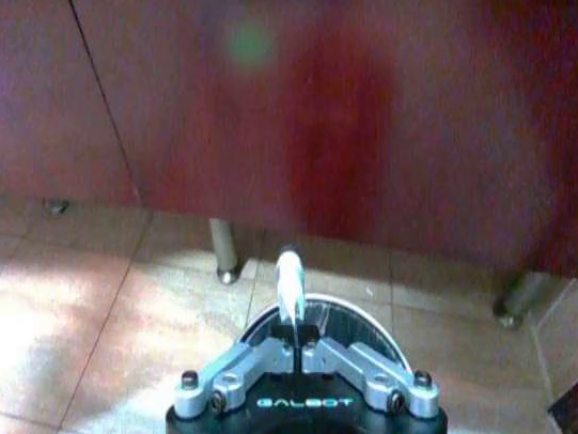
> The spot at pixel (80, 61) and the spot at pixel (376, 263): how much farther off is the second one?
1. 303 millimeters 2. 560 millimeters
1. 303 millimeters
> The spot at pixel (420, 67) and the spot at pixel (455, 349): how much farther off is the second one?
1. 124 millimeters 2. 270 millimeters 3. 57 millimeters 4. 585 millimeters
2. 270 millimeters
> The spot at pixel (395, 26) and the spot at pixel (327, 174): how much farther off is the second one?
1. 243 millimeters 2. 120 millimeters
2. 120 millimeters
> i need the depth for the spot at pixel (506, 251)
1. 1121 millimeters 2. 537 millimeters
2. 537 millimeters
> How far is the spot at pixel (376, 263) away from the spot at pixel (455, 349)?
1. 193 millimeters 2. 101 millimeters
1. 193 millimeters
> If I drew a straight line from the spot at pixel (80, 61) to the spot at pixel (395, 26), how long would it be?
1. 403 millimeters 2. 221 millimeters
1. 403 millimeters
